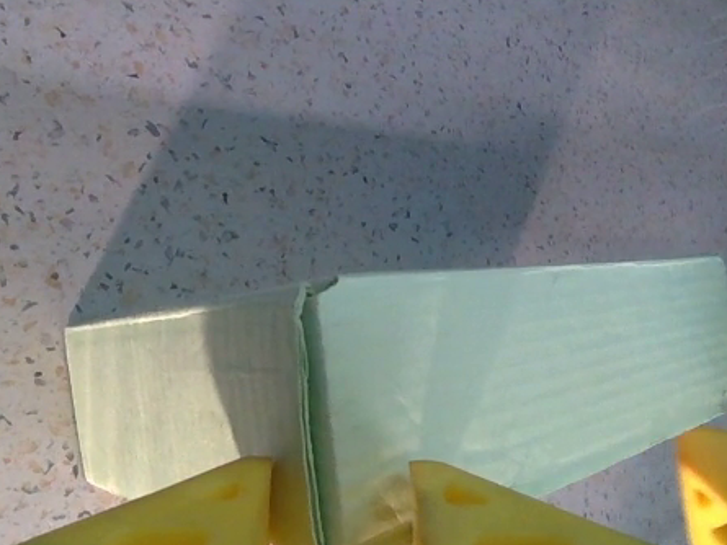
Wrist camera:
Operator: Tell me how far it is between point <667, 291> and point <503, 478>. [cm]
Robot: Roughly 7.7cm.
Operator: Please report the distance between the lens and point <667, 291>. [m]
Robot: Roughly 0.157m.
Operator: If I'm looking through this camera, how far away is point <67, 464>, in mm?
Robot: Roughly 156mm.
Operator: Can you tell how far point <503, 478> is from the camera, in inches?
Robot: Roughly 4.2in.
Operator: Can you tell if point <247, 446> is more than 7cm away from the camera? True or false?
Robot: True.
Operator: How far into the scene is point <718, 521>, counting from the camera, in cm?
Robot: Roughly 18.4cm.
